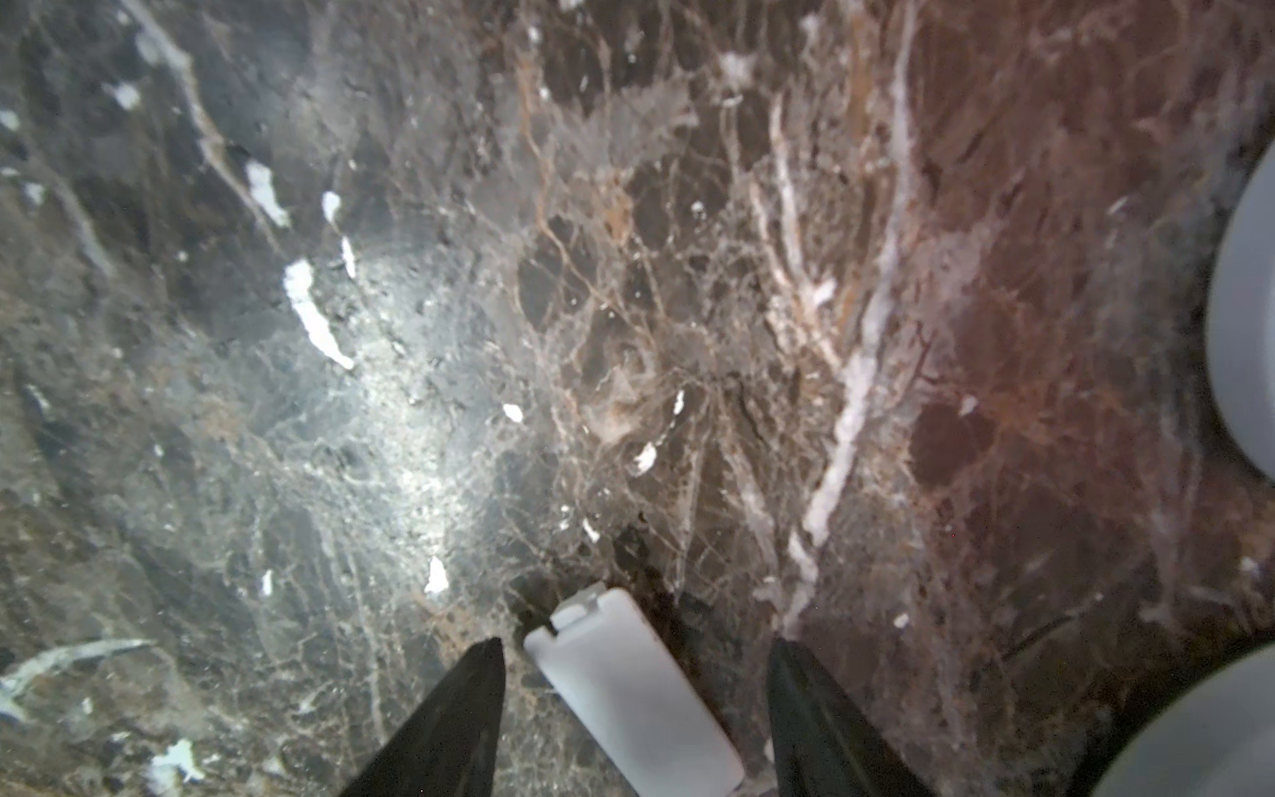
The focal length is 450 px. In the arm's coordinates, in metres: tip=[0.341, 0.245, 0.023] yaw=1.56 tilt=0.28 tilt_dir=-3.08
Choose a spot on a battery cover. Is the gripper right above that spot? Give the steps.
Battery cover: at (641, 705)
Going straight down, the gripper lands at: (627, 669)
Gap right in the picture ≈ 0.003 m
Gap up in the picture ≈ -0.009 m
Picture right, in the arm's axes = (cos(yaw), sin(yaw)) = (cos(1.56), sin(1.56)) = (0.011, 1.000)
Picture up, in the arm's axes = (-sin(yaw), cos(yaw)) = (-1.000, 0.011)
Move = gap right · picture right + gap up · picture up = 0.003 · (0.011, 1.000) + (-0.009) · (-1.000, 0.011) = (0.009, 0.003) m
Goal = tip + move = (0.341, 0.245) + (0.009, 0.003) = (0.350, 0.248) m
Length of the move = √(0.009² + 0.003²) = 0.009 m
Lined up (within 0.02 m)? 0.009 < 0.02, so yes
